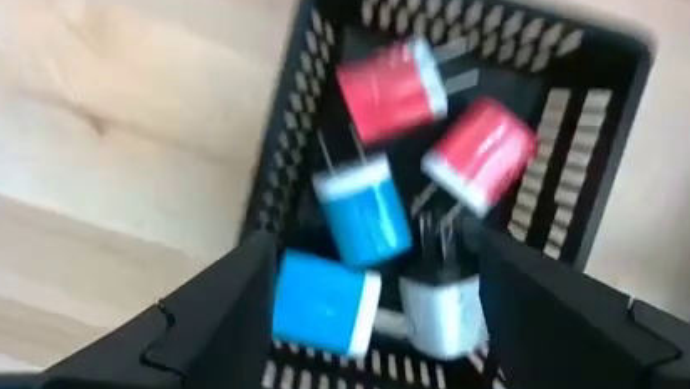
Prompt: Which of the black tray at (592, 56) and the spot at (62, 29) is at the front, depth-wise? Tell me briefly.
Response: The black tray at (592, 56) is closest.

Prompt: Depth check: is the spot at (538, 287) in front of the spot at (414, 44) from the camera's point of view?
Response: yes

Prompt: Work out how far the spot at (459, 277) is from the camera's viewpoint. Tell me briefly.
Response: The camera is 21.5 cm from the spot at (459, 277).

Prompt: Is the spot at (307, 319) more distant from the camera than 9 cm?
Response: yes

